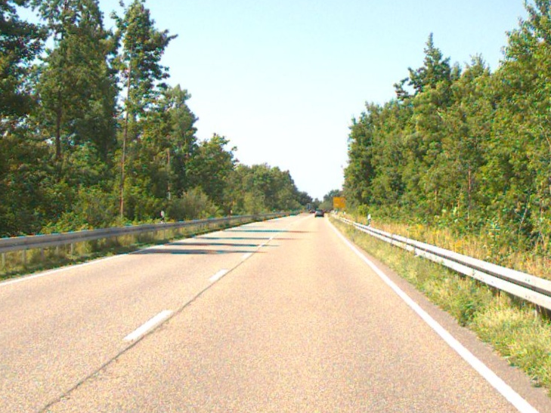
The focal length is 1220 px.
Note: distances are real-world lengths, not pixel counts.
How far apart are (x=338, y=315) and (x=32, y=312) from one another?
441 centimetres

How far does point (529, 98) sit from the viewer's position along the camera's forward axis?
109 feet

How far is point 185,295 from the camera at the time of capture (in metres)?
21.2

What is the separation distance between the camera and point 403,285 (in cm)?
2494

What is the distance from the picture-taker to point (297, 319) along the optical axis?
666 inches

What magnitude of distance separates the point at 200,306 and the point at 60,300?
8.38 ft

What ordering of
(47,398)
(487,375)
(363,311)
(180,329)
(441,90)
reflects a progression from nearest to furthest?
1. (47,398)
2. (487,375)
3. (180,329)
4. (363,311)
5. (441,90)

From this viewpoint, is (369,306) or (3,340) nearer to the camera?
(3,340)

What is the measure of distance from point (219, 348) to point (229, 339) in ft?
2.96

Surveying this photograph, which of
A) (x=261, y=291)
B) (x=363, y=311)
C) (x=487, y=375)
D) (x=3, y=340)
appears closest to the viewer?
(x=487, y=375)

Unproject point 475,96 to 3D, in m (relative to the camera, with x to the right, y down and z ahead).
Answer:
(9.27, -4.87, 56.14)

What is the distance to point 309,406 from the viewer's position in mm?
9489

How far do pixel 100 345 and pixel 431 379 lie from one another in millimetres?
4110

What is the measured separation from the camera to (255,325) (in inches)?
631

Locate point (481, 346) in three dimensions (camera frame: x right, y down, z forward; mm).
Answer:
(2344, 1526, 13840)

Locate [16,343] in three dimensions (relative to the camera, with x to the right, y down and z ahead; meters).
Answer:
(-2.90, 1.47, 13.85)

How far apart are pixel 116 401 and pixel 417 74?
196 feet

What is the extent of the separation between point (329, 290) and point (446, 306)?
13.7 ft

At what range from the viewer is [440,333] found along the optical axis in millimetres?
15268

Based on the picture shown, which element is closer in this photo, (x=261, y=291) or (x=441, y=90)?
(x=261, y=291)

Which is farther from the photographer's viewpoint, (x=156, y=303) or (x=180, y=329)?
(x=156, y=303)

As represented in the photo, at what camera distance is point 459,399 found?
9896 mm

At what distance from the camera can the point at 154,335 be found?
14.7 meters
